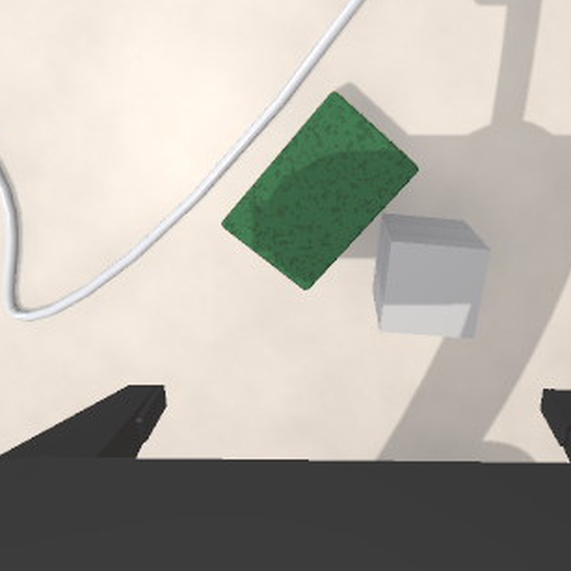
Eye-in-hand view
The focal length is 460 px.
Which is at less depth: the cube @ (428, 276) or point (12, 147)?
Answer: the cube @ (428, 276)
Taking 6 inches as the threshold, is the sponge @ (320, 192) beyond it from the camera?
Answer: yep
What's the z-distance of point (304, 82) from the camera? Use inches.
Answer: 8.7 inches
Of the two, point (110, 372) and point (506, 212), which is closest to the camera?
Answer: point (506, 212)
